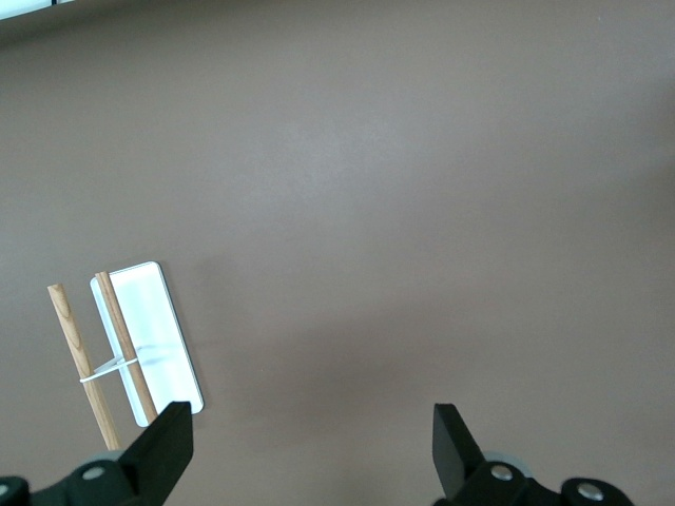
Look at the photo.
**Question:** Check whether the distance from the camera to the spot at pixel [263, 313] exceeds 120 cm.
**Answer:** No.

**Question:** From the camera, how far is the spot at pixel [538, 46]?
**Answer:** 56.7 cm.

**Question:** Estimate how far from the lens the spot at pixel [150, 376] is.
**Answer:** 61.4 cm.

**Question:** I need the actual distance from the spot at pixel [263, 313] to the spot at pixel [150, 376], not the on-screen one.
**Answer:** 19.8 cm.

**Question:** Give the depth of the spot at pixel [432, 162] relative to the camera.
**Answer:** 58.5 cm.

